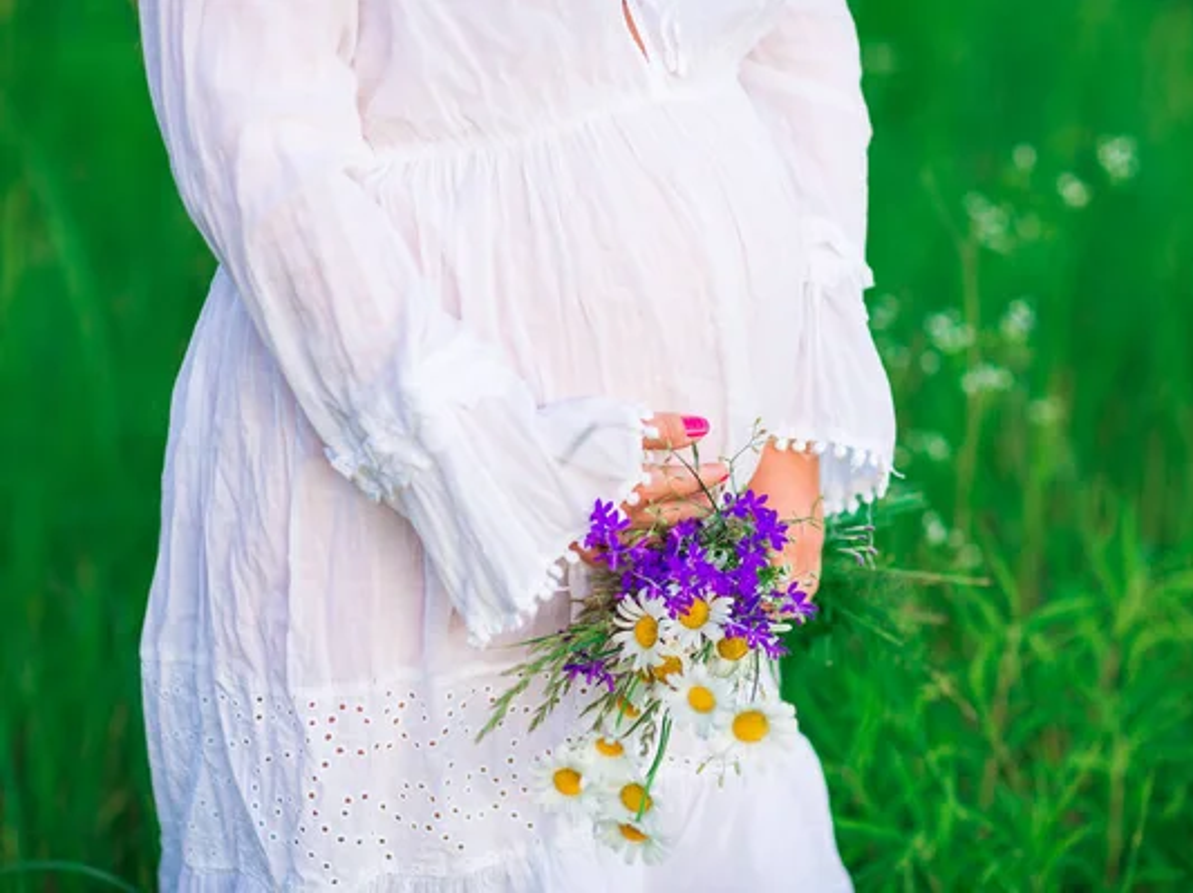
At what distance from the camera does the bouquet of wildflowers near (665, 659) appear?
about 153.6 cm

